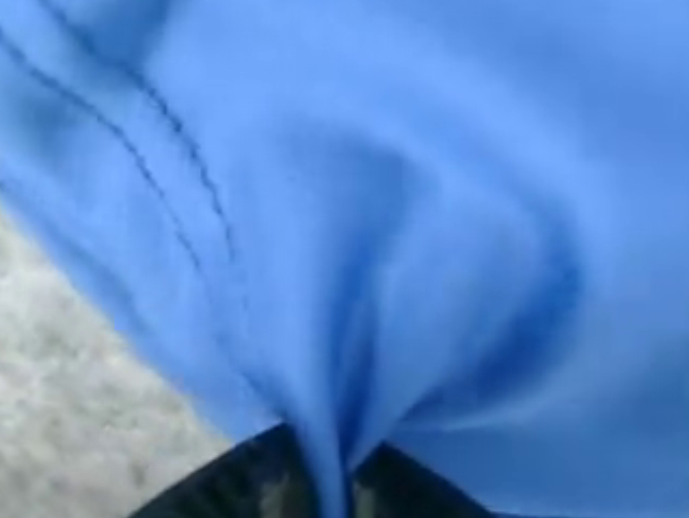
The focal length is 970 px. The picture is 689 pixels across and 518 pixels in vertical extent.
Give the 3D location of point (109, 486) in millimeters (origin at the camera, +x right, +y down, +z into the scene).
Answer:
(-39, 38, 162)

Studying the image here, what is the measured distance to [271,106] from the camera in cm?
11.8

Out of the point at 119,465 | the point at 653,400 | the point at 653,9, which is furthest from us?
the point at 119,465

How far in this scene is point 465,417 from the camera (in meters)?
0.135

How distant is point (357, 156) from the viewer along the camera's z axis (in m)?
0.120

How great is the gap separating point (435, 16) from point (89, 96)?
43 millimetres

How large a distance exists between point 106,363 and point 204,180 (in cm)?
4.1

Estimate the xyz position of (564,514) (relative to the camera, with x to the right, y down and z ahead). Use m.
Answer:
(0.032, 0.038, 0.140)

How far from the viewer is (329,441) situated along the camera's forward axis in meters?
0.129

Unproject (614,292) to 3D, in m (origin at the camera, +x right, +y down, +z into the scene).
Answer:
(0.035, 0.004, 0.124)

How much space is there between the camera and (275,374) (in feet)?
0.424

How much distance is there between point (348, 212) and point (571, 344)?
0.113ft

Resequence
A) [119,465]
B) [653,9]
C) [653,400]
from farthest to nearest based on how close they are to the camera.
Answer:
[119,465] → [653,400] → [653,9]

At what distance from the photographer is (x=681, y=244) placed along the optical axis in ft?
0.395

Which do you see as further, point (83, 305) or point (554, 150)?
point (83, 305)

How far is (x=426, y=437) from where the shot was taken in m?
0.137

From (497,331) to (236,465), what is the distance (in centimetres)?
3.8

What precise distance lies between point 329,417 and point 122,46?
0.176 ft

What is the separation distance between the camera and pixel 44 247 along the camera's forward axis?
0.457 ft

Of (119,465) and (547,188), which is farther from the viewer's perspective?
(119,465)

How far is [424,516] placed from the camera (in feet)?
0.368
